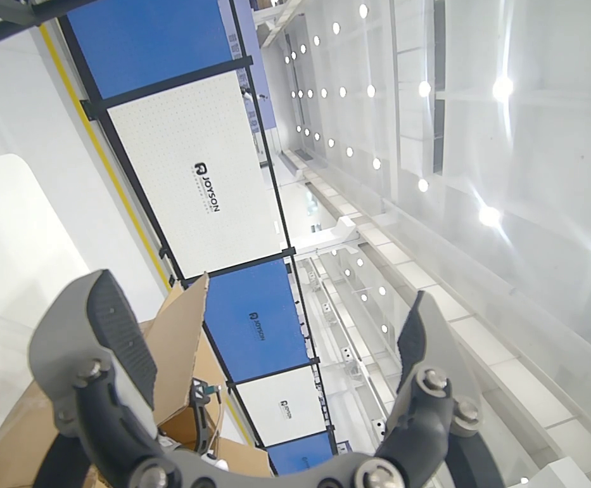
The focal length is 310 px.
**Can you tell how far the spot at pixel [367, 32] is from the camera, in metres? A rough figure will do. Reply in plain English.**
It's 10.6 m away.

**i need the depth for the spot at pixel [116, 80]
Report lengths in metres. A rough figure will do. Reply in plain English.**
Estimated at 2.0 m.

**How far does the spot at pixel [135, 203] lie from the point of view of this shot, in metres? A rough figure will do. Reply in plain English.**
That's 2.4 m.

